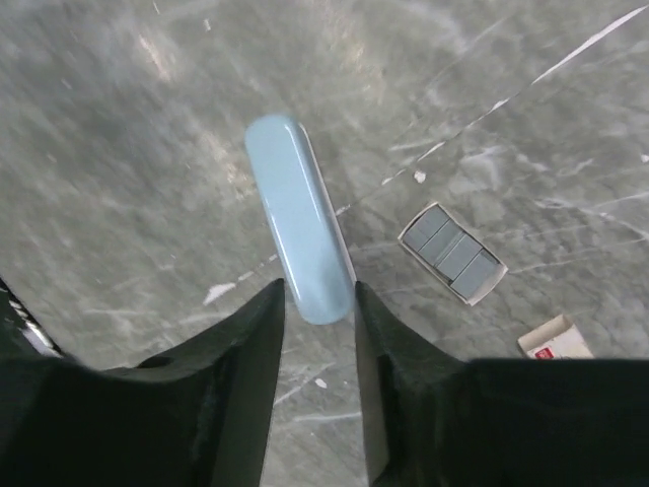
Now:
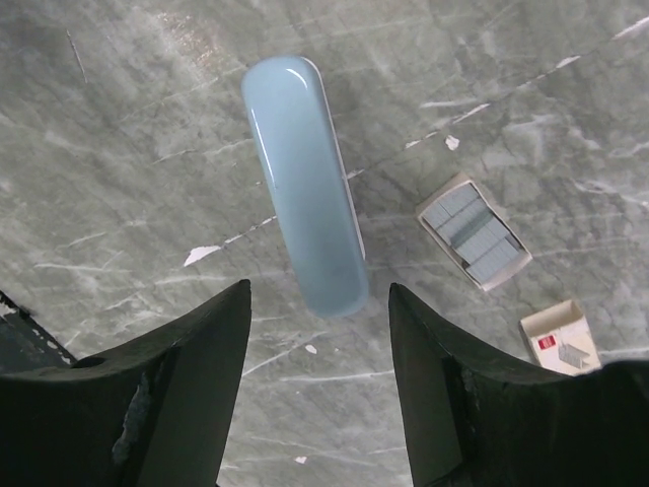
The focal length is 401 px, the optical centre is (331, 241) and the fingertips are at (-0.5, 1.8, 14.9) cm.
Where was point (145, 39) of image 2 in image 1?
[178, 121]
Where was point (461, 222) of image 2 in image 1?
[439, 243]
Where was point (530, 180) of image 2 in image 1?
[494, 202]
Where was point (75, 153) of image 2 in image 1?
[121, 211]
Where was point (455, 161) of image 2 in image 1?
[425, 192]
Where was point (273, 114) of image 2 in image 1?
[267, 157]
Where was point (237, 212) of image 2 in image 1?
[248, 251]
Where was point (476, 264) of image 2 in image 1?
[458, 279]
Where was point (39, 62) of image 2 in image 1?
[102, 146]
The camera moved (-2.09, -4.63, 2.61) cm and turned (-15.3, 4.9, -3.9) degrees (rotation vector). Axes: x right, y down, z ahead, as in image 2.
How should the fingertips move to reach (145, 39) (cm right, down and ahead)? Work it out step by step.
Same point in image 1: (178, 121)
Lens distortion: small
With the camera's turn undone = (178, 121) rotated by (15.3, -4.9, 3.9) degrees = (127, -31)
Parallax in y = -31 - 39 = -70 px
Pixels from centre = -31 - 241 = -272 px
Depth = (focal length * move down - pixels from centre * move ahead) / parallax = (401 * (-4.63) - (-272) * 2.61) / (-70) = (-1856.63 - (-709.92)) / (-70) = -1146.71 / (-70) = 16.4 cm
Right of the camera ≈ -7.7 cm
Down from the camera ≈ -8.4 cm
Offset = (right, down, depth) - fingertips = (-7.7, -8.4, 16.4) - (-0.5, 1.8, 14.9) = (-7.2, -10.2, 1.5) cm
Would closing now pinch that exact spot? no
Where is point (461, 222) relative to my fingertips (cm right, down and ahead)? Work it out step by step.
Same point in image 1: (439, 243)
Lens distortion: small
With the camera's turn undone = (439, 243) rotated by (15.3, -4.9, 3.9) degrees = (409, 141)
Parallax in y = 141 - 222 = -81 px
Pixels from centre = 141 - 241 = -100 px
Depth = (focal length * move down - pixels from centre * move ahead) / parallax = (401 * (-4.63) - (-100) * 2.61) / (-81) = (-1856.63 - (-261)) / (-81) = -1595.63 / (-81) = 19.7 cm
Right of the camera = (x - centre x) * depth / focal length = (461 - 331) * 19.7 / 401 = 6.4 cm
Down from the camera = (y - centre y) * depth / focal length = (222 - 241) * 19.7 / 401 = -0.9 cm
Offset = (right, down, depth) - fingertips = (6.4, -0.9, 19.7) - (-0.5, 1.8, 14.9) = (6.9, -2.7, 4.8) cm
Would closing now pinch that exact spot? no
